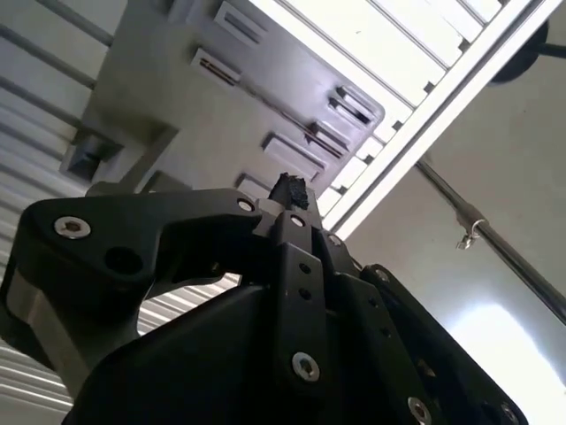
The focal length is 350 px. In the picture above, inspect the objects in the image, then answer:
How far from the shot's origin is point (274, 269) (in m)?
0.09

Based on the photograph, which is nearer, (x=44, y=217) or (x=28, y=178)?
(x=44, y=217)

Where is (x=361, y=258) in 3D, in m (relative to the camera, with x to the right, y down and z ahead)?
(0.314, 0.187, 1.387)

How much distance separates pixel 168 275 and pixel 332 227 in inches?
11.73

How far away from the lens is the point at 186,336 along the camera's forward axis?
0.07 meters

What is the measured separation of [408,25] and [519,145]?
1.15 m

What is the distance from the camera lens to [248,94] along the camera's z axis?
11.48 inches

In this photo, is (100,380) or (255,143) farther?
(255,143)

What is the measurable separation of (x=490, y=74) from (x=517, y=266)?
21.9 cm

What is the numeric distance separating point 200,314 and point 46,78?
307 millimetres

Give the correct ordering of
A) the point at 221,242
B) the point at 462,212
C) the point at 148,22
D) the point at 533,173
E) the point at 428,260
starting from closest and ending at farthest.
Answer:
the point at 221,242
the point at 148,22
the point at 462,212
the point at 533,173
the point at 428,260

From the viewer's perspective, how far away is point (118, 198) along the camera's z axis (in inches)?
3.33

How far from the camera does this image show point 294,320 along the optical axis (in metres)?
0.07

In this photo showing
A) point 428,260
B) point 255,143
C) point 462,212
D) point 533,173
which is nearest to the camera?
point 255,143

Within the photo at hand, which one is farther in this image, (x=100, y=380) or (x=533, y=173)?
(x=533, y=173)

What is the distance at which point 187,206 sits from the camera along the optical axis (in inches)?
3.75

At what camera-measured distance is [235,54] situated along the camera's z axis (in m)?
0.28

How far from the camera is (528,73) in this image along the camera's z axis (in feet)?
3.47

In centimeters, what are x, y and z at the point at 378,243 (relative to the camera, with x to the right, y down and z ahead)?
(37.2, 12.1, 135.3)

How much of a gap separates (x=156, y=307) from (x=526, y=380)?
2.19 meters

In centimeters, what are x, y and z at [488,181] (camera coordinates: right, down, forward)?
(73.8, -11.0, 123.9)

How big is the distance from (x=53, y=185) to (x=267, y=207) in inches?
11.73

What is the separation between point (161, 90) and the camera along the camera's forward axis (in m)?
0.29
